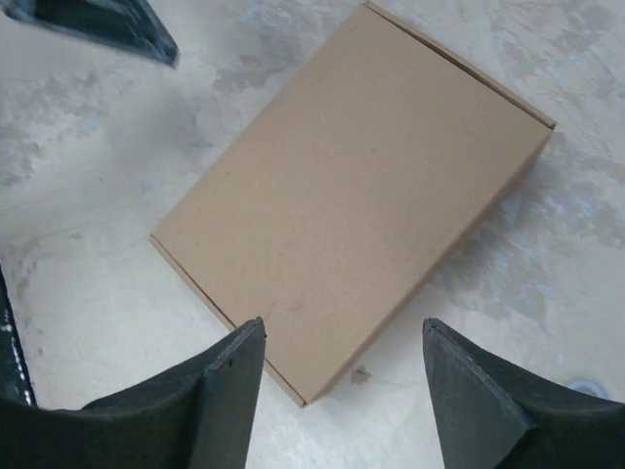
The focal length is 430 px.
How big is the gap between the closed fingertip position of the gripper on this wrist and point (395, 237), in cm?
15.4

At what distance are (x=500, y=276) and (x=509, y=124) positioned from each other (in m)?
0.12

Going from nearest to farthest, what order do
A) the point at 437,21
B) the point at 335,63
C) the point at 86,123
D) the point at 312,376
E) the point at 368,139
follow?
the point at 312,376
the point at 368,139
the point at 335,63
the point at 437,21
the point at 86,123

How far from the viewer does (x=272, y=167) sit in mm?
331

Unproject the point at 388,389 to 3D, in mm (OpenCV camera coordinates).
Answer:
(60, 122, 330)

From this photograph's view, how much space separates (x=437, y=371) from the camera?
119mm

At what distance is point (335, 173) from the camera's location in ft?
1.03

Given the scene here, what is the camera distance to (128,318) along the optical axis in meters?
0.41

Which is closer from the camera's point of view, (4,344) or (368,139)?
(368,139)

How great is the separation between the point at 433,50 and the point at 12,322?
47.1cm

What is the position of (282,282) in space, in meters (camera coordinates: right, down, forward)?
(-0.021, 0.035, 0.308)

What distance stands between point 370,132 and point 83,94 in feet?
1.15

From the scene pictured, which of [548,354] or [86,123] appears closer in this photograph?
[548,354]

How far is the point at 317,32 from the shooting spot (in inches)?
16.59

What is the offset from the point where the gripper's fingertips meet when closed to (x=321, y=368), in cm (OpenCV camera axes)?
(-0.5, 6.3, 14.0)

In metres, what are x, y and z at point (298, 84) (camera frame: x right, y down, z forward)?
(-0.011, -0.119, 0.341)

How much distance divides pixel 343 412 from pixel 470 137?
0.23 meters

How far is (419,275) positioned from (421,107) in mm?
123

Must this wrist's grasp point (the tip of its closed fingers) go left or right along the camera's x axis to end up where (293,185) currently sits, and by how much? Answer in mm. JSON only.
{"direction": "left", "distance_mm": 25}

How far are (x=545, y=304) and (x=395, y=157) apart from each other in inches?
6.35

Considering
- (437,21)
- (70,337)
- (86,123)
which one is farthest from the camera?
(86,123)

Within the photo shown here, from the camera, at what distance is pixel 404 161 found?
0.30 metres

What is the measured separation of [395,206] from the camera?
29.7cm

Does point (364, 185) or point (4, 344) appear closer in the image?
point (364, 185)

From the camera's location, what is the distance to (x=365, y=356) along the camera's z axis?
34.0cm

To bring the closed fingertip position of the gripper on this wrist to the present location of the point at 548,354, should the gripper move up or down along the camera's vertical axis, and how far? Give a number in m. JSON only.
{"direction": "down", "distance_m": 0.062}

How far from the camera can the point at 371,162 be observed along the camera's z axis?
12.15 inches
